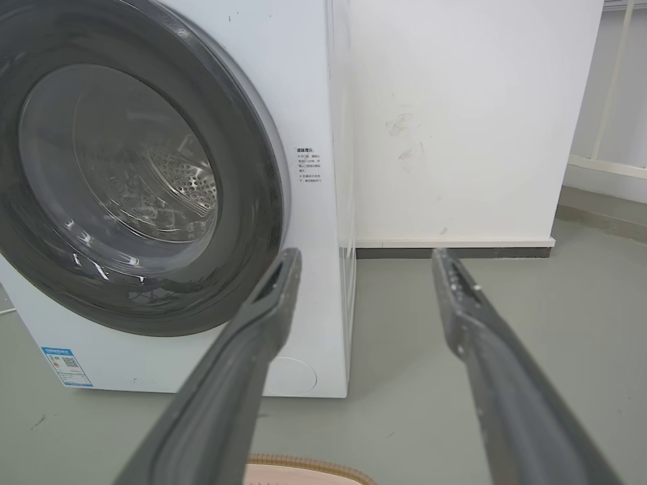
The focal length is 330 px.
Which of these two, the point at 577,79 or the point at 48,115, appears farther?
the point at 577,79

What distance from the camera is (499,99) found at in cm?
92.2

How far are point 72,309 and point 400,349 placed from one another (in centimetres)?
66.0

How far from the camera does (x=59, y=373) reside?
770 mm

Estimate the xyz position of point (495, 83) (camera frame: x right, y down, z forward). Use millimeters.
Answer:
(490, -459, 906)

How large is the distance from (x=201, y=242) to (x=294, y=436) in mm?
409

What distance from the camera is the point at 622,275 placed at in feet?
3.108

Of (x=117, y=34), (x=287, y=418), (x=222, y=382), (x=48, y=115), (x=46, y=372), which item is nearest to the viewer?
(x=222, y=382)

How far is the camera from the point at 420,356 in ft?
2.574

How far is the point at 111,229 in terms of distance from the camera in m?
0.608

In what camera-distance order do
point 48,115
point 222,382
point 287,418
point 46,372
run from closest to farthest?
1. point 222,382
2. point 48,115
3. point 287,418
4. point 46,372

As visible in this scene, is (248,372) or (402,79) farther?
(402,79)

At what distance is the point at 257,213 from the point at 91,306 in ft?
1.162

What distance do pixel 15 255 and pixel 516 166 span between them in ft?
3.926

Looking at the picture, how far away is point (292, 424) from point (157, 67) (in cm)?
63.7

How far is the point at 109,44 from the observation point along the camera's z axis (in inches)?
15.90

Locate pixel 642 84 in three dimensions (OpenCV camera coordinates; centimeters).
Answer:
(121.8, -60.8, 111.8)

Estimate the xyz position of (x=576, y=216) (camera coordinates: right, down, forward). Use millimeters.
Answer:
(1070, -111, 1304)

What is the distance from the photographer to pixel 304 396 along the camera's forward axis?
2.271 ft

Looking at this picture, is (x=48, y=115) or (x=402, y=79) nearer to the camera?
(x=48, y=115)

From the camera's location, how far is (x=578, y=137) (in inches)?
52.52

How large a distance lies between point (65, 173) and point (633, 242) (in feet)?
5.377

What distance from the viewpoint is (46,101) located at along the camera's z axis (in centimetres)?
49.5
